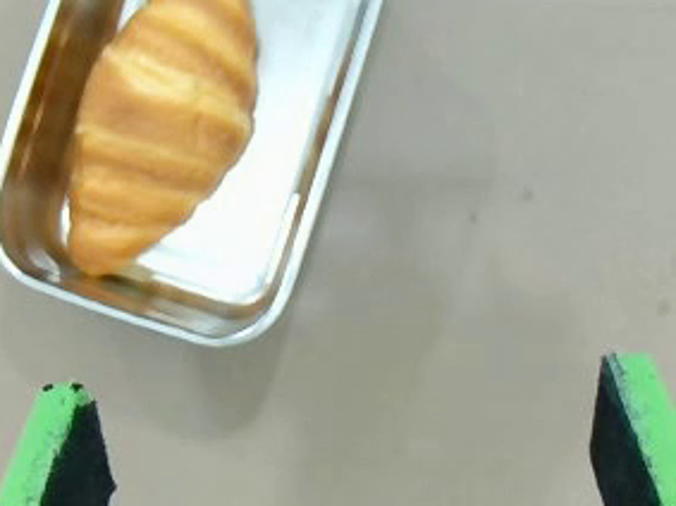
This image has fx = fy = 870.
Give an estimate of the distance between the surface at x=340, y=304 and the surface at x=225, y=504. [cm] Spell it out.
eleven centimetres

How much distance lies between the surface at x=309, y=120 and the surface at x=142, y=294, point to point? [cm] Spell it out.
eleven centimetres

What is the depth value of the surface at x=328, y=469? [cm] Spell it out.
thirty-nine centimetres

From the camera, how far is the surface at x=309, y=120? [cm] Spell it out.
thirty-eight centimetres

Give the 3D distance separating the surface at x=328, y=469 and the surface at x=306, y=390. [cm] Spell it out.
four centimetres

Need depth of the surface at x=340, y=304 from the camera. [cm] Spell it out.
thirty-eight centimetres

